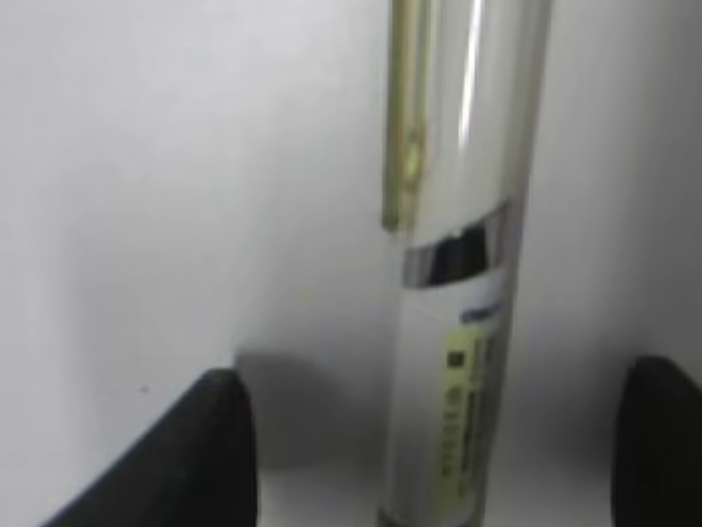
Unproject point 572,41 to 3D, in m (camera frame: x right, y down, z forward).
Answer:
(0.023, -0.023, 0.100)

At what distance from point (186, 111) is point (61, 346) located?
34mm

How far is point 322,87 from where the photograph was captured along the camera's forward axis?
106 millimetres

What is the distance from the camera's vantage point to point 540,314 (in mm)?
113

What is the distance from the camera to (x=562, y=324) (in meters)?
0.113

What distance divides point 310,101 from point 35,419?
0.055 m

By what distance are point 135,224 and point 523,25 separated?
0.164ft

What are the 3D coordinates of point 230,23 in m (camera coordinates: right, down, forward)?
(-0.013, -0.025, 0.105)

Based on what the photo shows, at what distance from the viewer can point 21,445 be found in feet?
0.427

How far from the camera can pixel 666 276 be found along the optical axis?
109 mm

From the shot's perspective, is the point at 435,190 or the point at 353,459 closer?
the point at 435,190

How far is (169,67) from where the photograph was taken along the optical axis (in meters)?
0.108

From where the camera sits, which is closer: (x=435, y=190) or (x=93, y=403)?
(x=435, y=190)

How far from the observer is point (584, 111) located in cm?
10.3

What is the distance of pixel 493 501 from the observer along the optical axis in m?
0.124

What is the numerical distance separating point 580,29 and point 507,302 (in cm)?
3.2

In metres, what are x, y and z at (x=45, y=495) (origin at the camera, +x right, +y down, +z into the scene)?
(-0.039, 0.030, 0.133)

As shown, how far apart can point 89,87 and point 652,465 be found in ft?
0.237

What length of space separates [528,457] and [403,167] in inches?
1.66

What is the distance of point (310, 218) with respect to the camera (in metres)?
0.112
